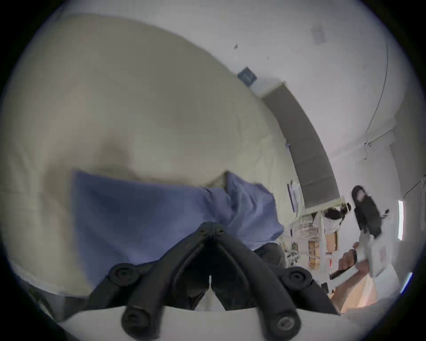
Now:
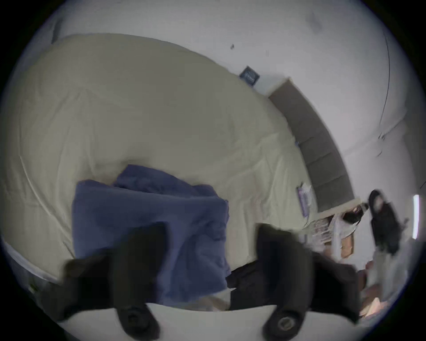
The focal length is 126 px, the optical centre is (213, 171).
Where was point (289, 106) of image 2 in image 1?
[282, 109]
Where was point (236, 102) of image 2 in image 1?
[239, 103]
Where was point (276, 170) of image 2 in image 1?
[272, 169]
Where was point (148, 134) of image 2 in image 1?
[178, 132]
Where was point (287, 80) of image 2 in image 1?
[282, 84]
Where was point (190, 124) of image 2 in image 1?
[210, 124]
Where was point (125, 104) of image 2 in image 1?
[151, 97]
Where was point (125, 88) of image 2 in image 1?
[148, 79]
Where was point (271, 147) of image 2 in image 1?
[268, 148]
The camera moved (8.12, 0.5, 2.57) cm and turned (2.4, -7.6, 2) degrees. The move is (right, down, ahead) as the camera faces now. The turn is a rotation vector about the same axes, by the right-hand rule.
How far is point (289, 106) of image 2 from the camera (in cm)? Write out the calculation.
Same point in image 1: (282, 109)
Lens distortion: too large to triangulate
Estimated depth ≈ 83.0 cm
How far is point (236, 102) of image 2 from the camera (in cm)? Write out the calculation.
Same point in image 1: (239, 103)
Lens distortion: too large to triangulate
Estimated depth ≈ 48.4 cm
